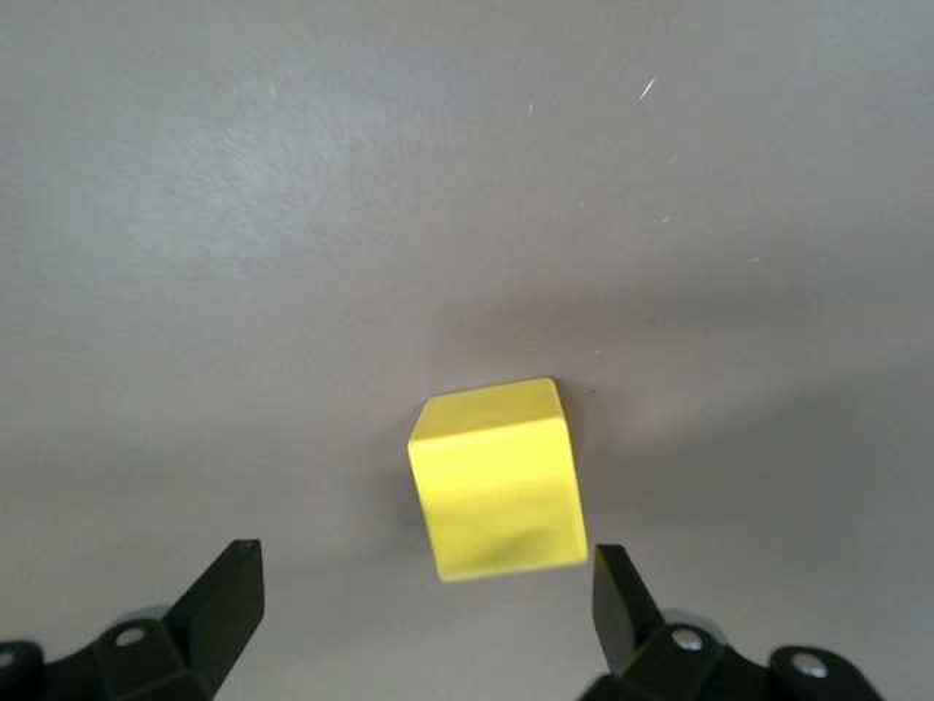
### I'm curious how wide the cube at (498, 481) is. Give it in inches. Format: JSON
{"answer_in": 1.9}

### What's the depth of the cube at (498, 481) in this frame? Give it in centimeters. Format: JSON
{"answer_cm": 17.3}

